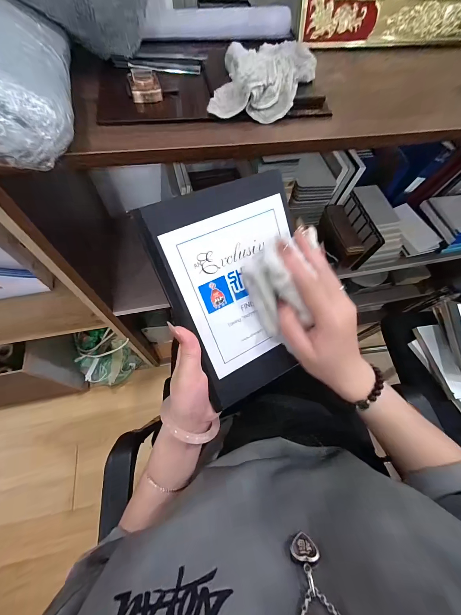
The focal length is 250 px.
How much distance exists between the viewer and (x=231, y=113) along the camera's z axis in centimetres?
30.6

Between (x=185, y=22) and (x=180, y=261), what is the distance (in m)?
0.503

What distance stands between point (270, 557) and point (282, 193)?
305 millimetres

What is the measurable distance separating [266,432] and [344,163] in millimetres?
612

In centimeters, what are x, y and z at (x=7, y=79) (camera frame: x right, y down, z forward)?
(-18.6, -19.0, 20.6)

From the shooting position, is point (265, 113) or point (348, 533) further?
point (265, 113)

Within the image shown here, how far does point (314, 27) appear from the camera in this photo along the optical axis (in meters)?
0.400

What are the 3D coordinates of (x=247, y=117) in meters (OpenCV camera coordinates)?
(0.021, -0.243, 0.316)

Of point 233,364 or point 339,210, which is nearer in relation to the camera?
point 233,364

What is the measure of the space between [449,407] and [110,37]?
36.56 inches

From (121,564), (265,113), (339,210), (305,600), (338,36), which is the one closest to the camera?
(305,600)

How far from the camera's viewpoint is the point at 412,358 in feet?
2.088

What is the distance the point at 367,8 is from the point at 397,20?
0.207 ft

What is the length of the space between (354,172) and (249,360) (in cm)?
56.7

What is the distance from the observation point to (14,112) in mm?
206

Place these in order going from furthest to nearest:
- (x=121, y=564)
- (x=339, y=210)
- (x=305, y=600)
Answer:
(x=339, y=210) → (x=121, y=564) → (x=305, y=600)

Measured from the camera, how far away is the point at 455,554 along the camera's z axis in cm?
16.4

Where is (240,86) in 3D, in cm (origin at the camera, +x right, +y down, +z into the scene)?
(1.2, -26.4, 29.5)

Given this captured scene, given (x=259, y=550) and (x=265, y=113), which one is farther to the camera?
(x=265, y=113)

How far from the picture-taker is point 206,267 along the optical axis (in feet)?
0.759

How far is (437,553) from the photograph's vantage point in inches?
6.55

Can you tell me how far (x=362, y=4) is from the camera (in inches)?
15.38

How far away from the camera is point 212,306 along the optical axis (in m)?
0.239
